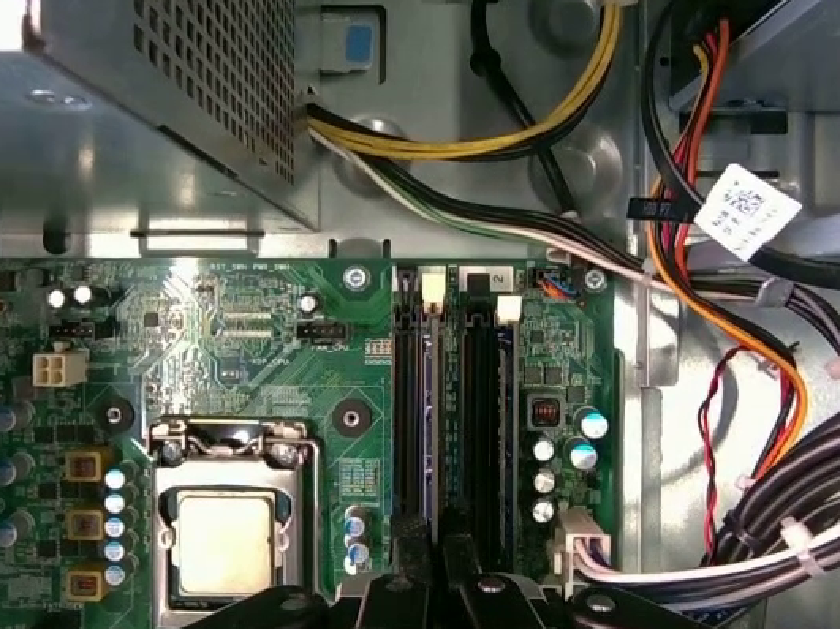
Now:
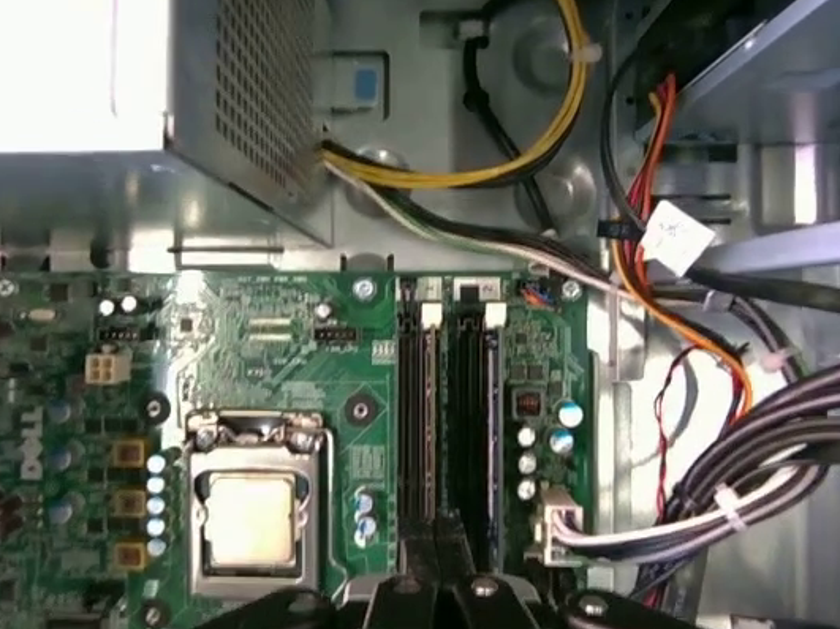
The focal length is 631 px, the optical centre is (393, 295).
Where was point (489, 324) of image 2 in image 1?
[501, 320]
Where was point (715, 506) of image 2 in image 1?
[782, 544]
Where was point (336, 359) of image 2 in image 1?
[323, 359]
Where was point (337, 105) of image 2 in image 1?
[326, 66]
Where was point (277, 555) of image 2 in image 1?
[255, 584]
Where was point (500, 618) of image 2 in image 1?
on the gripper
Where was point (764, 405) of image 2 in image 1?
[838, 421]
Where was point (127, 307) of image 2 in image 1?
[80, 298]
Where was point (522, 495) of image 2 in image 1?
[538, 518]
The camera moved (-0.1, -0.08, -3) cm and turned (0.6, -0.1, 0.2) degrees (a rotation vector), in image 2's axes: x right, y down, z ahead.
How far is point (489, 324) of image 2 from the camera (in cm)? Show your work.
In image 1: (501, 320)
Lens distortion: small
Corrected for the turn = (501, 320) rotated by (-0.6, 0.1, -0.2) degrees = (502, 326)
Shift in x = 502 - 489 = 13 px
Pixels from centre = 502 - 393 = 109 px
Depth = (focal length · move right - pixels from centre · move ahead) / shift = (631 · (-0.1) - 109 · (-3)) / 13 = (-63.1 - (-327)) / 13 = 263.9 / 13 = 20.3 cm
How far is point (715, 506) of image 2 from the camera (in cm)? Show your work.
In image 1: (782, 544)
Lens distortion: small
Corrected for the turn = (782, 544) rotated by (-0.6, 0.1, -0.2) degrees = (786, 551)
Shift in x = 786 - 715 = 71 px
Pixels from centre = 786 - 393 = 393 px
Depth = (focal length · move right - pixels from centre · move ahead) / shift = (631 · (-0.1) - 393 · (-3)) / 71 = (-63.1 - (-1179)) / 71 = 1115.9 / 71 = 15.7 cm
